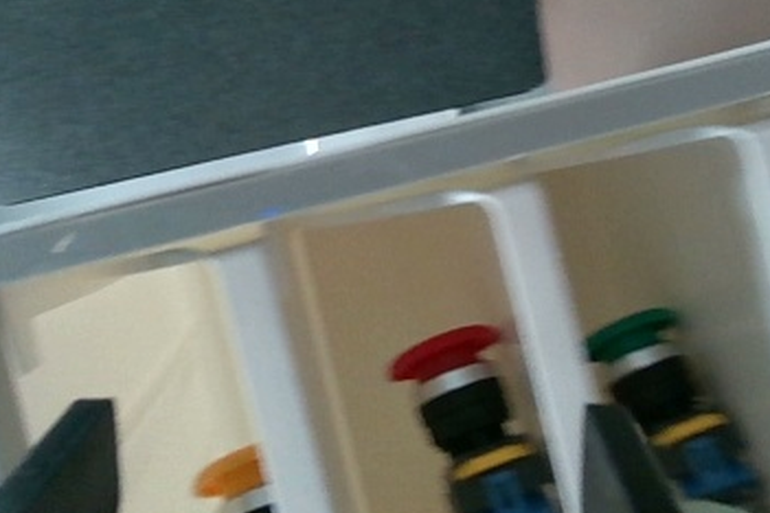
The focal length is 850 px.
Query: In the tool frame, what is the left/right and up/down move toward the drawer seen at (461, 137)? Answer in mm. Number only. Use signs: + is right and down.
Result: [24, -58]
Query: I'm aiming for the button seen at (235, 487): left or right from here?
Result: left
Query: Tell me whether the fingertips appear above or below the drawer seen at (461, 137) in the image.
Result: below
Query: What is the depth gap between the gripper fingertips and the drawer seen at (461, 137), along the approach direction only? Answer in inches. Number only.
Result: 1.6
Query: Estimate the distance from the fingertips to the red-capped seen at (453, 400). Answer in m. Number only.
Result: 0.106
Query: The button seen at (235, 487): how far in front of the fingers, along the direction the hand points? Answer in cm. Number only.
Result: 8.3
